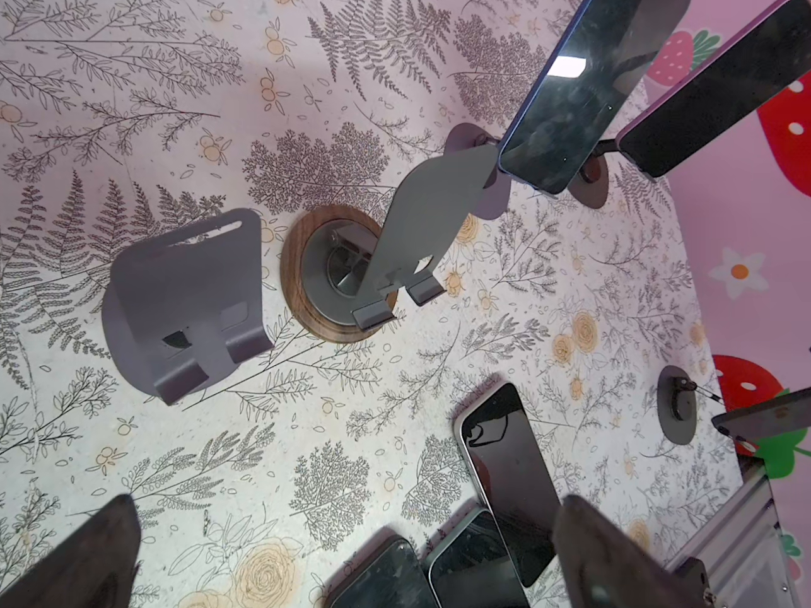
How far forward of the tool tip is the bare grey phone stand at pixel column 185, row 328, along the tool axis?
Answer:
Around 9.9 centimeters.
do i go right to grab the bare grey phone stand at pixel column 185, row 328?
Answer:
No.
